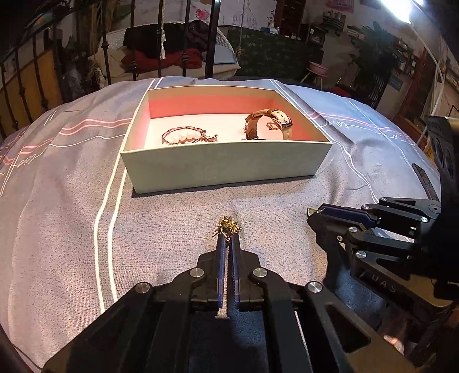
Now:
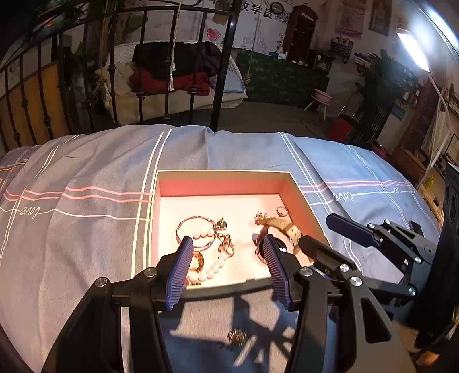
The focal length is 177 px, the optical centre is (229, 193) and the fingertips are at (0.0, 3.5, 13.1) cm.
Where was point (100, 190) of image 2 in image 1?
[93, 121]
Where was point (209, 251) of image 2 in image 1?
[193, 143]
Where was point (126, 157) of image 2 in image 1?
[119, 97]
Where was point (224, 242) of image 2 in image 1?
[210, 140]
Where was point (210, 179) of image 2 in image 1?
[197, 95]
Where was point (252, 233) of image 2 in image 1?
[241, 137]
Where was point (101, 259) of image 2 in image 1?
[85, 164]
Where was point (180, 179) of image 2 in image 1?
[168, 97]
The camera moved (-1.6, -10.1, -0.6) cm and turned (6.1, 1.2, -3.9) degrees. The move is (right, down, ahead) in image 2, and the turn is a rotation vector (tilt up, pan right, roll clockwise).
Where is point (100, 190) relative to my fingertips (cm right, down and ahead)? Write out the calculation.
Same point in image 1: (93, 121)
Lens distortion: too large to triangulate
Depth by eye ≈ 21.3 cm
Right of the camera ≈ -19.3 cm
Down from the camera ≈ -0.4 cm
Offset = (right, down, depth) − fingertips = (-19.3, -0.4, 21.3) − (0.0, 3.5, 13.1) = (-19.3, -3.9, 8.2) cm
Is that point where the fingertips would close? no
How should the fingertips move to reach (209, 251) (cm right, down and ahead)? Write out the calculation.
Same point in image 1: (193, 143)
Lens distortion: small
Corrected for the turn = (193, 143) rotated by (-6.1, -1.2, 3.9) degrees = (193, 160)
Disparity in y = 160 − 251 = -91 px
Pixels from centre = 160 − 193 = -33 px
Depth = (focal length × move down − pixels from centre × move ahead) ÷ disparity = (177 × (-10.1) − (-33) × (-0.6)) ÷ (-91) = (-1787.7 − 19.8) ÷ (-91) = -1807.5 ÷ (-91) = 19.9 cm
Right of the camera ≈ -2.3 cm
Down from the camera ≈ 6.8 cm
Offset = (right, down, depth) − fingertips = (-2.3, 6.8, 19.9) − (0.0, 3.5, 13.1) = (-2.3, 3.3, 6.8) cm
Is that point where the fingertips would close? no
